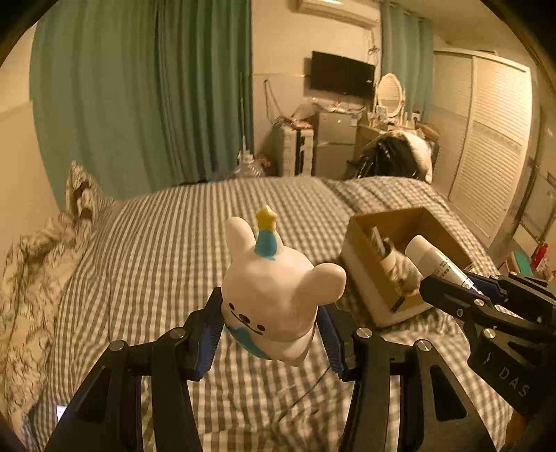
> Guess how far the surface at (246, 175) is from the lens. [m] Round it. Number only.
1.62
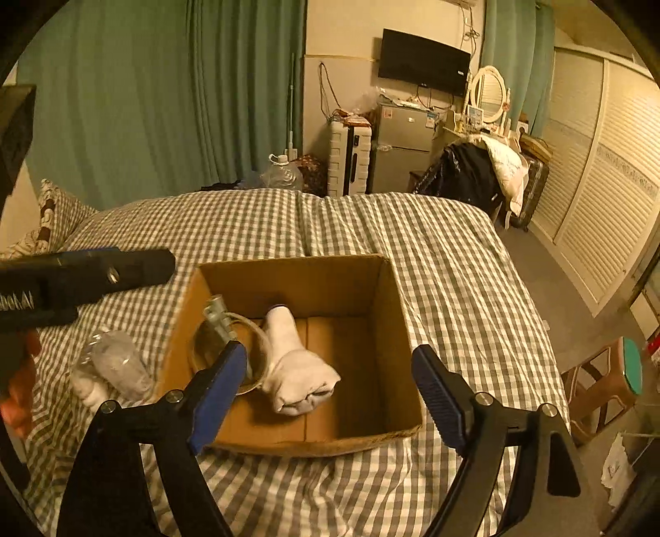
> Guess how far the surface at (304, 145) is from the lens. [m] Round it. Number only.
1.92
